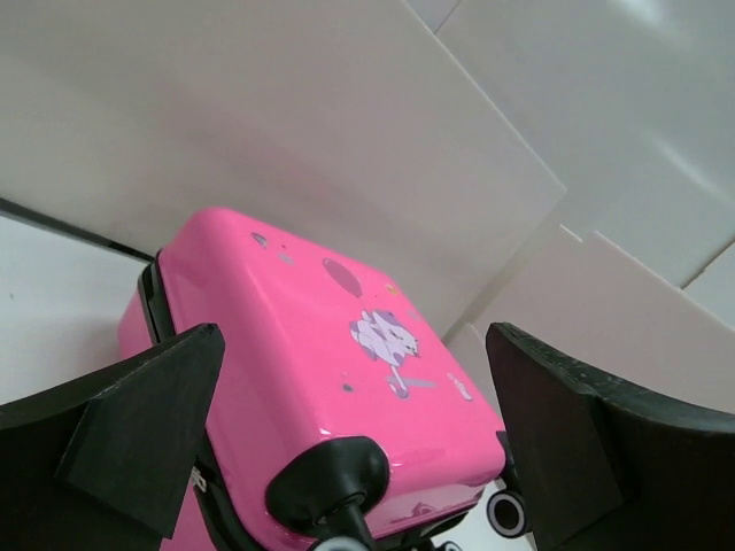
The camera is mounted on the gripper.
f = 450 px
(1) What's the z-distance of point x=567, y=257 from the camera? Answer in cm. Answer in a sentence.
Solution: The depth is 100.1 centimetres.
(2) How far is point x=436, y=501 from me, looking through this camera? Answer in cm. Answer in a sentence.
Solution: It's 45.9 centimetres away.
(3) Order point x=482, y=270 and point x=192, y=180 by distance to the camera: which is closest? Answer in a sentence.
Solution: It looks like point x=192, y=180 is nearer.
(4) Give the depth of point x=439, y=79 relative to the camera. Answer in cm. Answer in a sentence.
Solution: It's 71.0 centimetres away.
